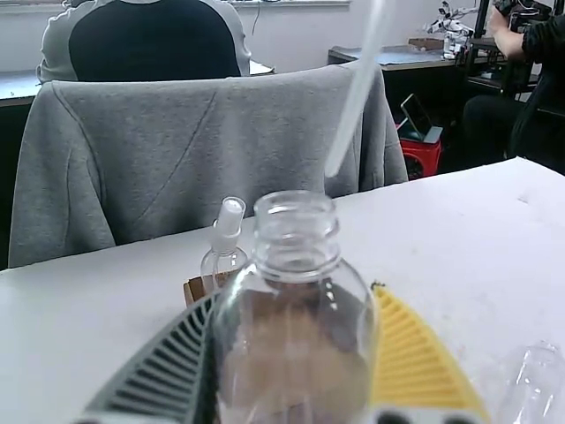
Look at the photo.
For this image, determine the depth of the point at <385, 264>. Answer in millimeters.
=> The depth is 492 millimeters.
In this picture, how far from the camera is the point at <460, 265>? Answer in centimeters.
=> Close to 49.9 centimeters.
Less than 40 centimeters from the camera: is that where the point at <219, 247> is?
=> yes
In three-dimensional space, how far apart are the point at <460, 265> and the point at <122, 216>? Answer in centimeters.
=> ~46.2 centimeters
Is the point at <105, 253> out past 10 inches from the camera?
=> yes
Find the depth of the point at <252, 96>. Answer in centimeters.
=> Around 52.5 centimeters.
